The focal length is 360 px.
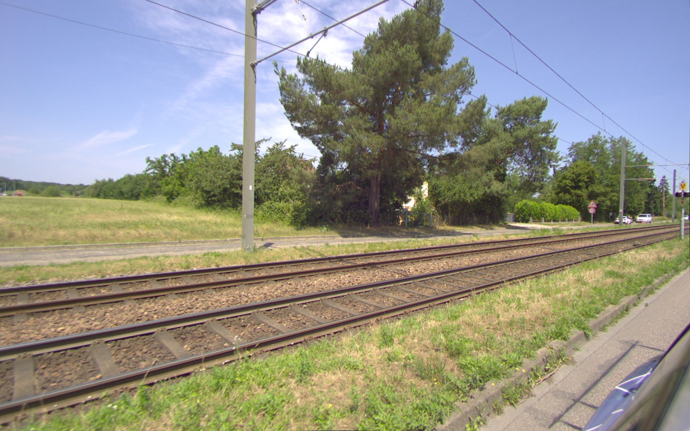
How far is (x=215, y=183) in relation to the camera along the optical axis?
40116mm

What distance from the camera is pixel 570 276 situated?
8116mm

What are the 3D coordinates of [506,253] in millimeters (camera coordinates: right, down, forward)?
(6870, 1651, 14715)

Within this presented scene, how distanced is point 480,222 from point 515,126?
964cm

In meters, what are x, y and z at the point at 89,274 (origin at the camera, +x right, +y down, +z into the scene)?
(-5.71, 1.39, 8.11)

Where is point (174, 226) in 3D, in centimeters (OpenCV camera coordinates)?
(-843, 76, 1817)

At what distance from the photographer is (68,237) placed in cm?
1398

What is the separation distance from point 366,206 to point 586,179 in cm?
5002

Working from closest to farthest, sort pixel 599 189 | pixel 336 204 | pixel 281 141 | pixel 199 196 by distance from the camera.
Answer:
1. pixel 336 204
2. pixel 281 141
3. pixel 199 196
4. pixel 599 189

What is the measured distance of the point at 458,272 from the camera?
1010 centimetres

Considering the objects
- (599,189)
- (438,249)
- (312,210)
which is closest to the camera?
(438,249)

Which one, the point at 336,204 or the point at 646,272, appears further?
the point at 336,204

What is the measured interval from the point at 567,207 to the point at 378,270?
5433cm

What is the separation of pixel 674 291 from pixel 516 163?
1163 inches

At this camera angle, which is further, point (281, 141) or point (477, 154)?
point (281, 141)

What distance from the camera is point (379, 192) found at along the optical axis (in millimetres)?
26003

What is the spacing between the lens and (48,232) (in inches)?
570

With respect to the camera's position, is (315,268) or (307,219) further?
(307,219)

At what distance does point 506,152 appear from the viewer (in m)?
33.5

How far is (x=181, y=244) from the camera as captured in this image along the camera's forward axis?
15.7 m

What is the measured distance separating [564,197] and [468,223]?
3530 centimetres

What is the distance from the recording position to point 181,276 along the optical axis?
8518mm

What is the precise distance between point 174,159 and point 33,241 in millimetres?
69048
